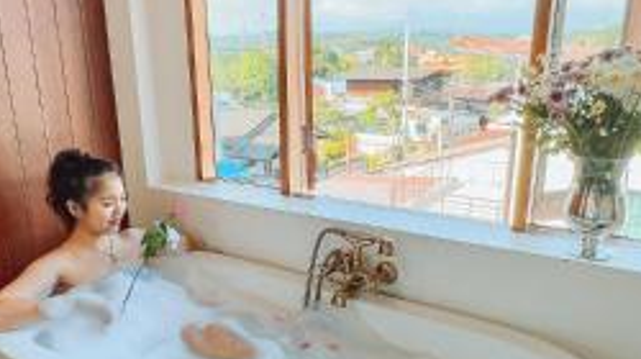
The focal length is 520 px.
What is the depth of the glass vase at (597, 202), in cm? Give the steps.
Endpoints: (599, 157), (592, 260)
True span ≈ 26.8 cm
Span in pixels = √((599 - 592)² + (260 - 157)²) = 103 px
Distance from the camera = focal length · true span / span in pixels = 520 · 26.8 / 103 = 135.3 cm
